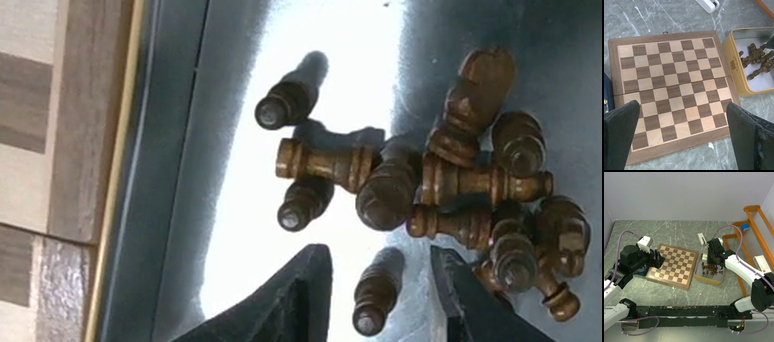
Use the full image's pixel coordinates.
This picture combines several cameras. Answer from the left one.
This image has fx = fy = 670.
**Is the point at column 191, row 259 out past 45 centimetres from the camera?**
no

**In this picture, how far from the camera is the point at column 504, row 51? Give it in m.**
Maybe 0.200 metres.

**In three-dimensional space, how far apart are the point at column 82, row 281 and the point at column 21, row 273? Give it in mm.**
Best guess: 22 millimetres.

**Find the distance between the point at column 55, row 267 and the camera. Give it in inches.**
Depth: 9.5 inches.

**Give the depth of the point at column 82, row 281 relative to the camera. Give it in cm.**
Maybe 24.1 centimetres.

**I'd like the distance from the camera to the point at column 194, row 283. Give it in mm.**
Its depth is about 255 millimetres.

